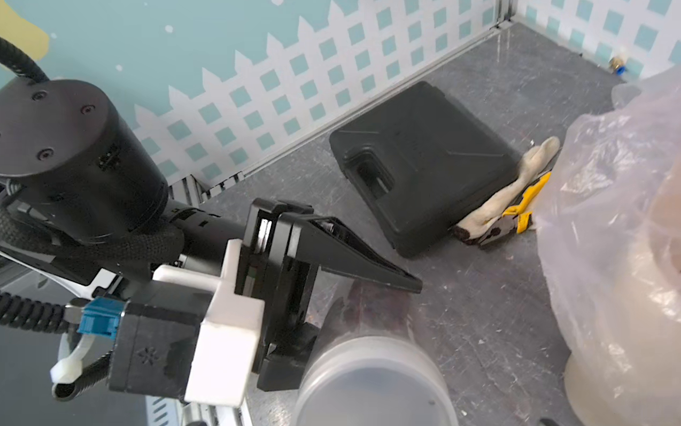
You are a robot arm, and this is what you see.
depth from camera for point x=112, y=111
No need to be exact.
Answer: That's 7 inches.
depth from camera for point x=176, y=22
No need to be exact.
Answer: That's 23 inches.
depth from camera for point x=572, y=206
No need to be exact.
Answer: That's 7 inches.
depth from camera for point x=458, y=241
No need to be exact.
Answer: That's 19 inches.
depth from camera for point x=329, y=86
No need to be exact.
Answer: That's 29 inches.
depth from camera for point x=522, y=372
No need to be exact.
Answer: That's 14 inches.
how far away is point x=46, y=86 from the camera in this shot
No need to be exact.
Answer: 8 inches from the camera.
